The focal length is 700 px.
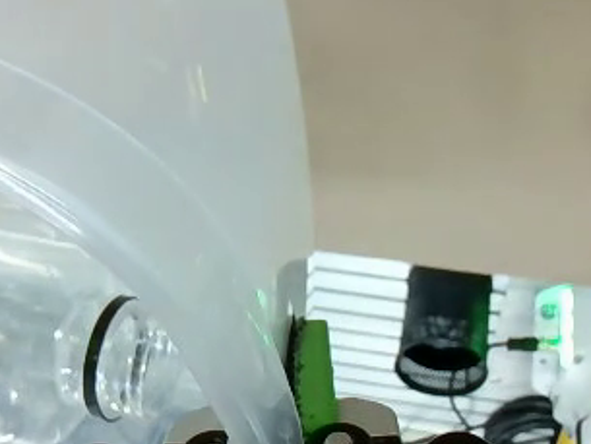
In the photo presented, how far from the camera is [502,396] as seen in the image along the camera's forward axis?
738mm

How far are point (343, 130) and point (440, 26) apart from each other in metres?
0.08

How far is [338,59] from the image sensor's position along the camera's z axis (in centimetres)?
34.4

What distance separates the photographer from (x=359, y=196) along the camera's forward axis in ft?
1.32

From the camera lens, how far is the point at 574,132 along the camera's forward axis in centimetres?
34.3

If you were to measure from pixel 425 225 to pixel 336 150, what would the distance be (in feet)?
0.24

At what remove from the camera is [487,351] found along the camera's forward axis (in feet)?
1.91

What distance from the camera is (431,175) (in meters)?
0.38

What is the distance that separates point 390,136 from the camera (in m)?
0.37

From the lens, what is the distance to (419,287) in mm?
619

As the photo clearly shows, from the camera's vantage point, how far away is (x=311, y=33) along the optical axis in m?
0.34

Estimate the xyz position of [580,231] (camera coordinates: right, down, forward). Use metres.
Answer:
(0.165, 0.006, 0.385)

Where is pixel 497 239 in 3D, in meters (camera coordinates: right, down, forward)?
(0.118, 0.010, 0.403)

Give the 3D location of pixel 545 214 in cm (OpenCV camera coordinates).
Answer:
(14.2, -0.4, 38.3)

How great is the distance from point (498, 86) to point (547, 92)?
2.5 cm

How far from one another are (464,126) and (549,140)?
1.81 inches
